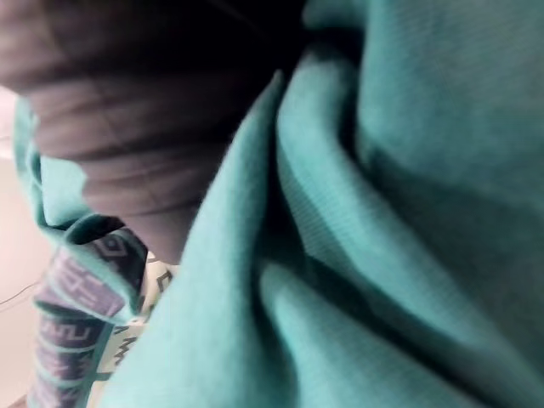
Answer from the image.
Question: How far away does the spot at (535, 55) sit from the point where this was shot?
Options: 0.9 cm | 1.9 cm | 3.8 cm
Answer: 3.8 cm

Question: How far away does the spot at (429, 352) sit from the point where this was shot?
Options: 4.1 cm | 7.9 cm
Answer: 4.1 cm

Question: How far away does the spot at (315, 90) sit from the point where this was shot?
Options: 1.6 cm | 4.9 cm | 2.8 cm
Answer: 4.9 cm

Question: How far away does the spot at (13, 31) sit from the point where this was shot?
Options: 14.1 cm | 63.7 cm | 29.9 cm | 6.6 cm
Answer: 6.6 cm

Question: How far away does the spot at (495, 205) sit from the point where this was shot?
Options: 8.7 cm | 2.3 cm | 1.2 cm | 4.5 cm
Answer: 4.5 cm

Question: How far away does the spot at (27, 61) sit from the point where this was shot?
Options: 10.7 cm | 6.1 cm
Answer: 6.1 cm

